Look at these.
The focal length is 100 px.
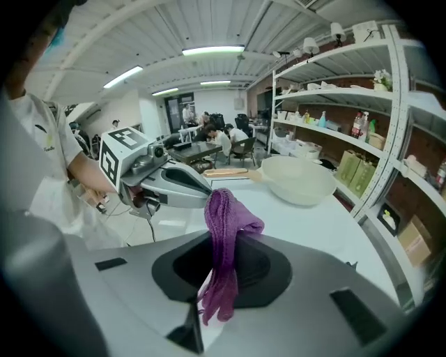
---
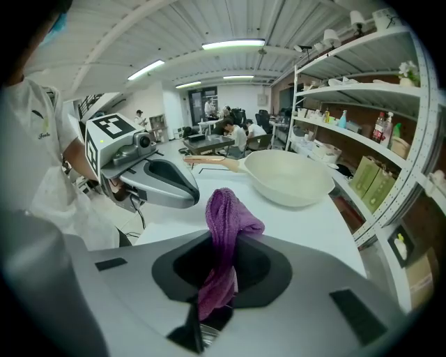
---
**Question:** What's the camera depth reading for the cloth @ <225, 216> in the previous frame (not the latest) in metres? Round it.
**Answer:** 0.1 metres

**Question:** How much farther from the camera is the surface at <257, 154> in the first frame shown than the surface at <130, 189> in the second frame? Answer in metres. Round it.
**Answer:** 2.9 metres

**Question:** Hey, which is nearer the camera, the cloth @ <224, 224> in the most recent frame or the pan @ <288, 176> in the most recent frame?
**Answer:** The cloth

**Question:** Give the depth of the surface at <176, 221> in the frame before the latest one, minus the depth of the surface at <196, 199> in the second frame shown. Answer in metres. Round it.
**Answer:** 1.2 metres

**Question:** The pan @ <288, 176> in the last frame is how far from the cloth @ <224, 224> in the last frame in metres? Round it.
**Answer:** 0.4 metres

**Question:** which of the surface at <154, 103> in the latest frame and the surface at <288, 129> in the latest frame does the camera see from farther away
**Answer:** The surface at <154, 103> in the latest frame

